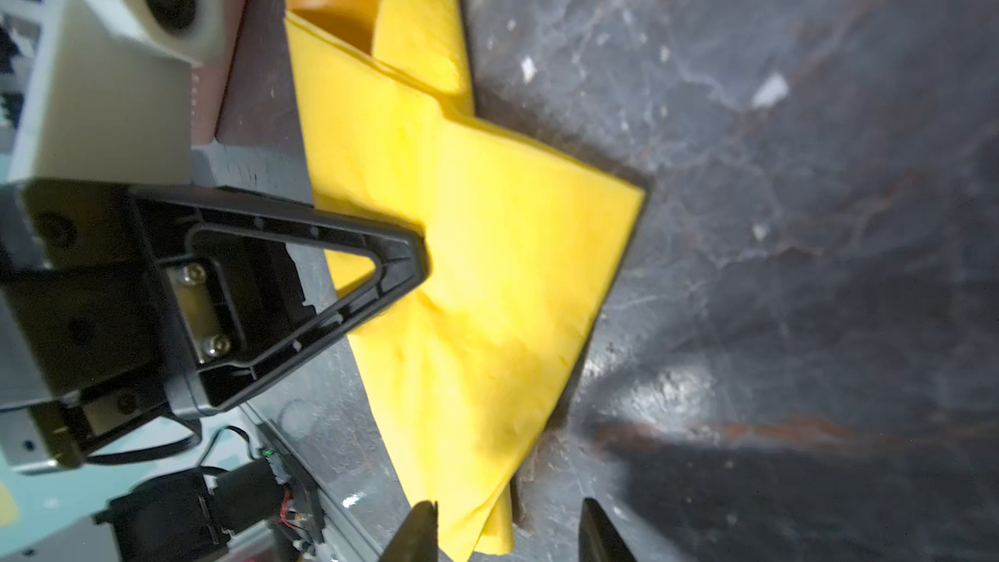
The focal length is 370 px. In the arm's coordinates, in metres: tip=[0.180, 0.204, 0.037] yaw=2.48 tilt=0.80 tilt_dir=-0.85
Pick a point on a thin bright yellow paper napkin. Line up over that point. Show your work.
Thin bright yellow paper napkin: at (468, 355)
Where the gripper would land: (567, 470)
Offset right in the picture ≈ -0.030 m
Offset up in the picture ≈ 0.031 m
Picture right, in the arm's axes = (cos(yaw), sin(yaw)) = (cos(2.48), sin(2.48)) = (-0.789, 0.614)
Picture up, in the arm's axes = (-sin(yaw), cos(yaw)) = (-0.614, -0.789)
Move = offset right · picture right + offset up · picture up = -0.030 · (-0.789, 0.614) + 0.031 · (-0.614, -0.789) = (0.005, -0.043) m
Goal = tip + move = (0.180, 0.204) + (0.005, -0.043) = (0.185, 0.161) m
Length of the move = √(0.005² + (-0.043)²) = 0.043 m
Already lined up (within 0.02 m)? 0.043 ≥ 0.02, so no
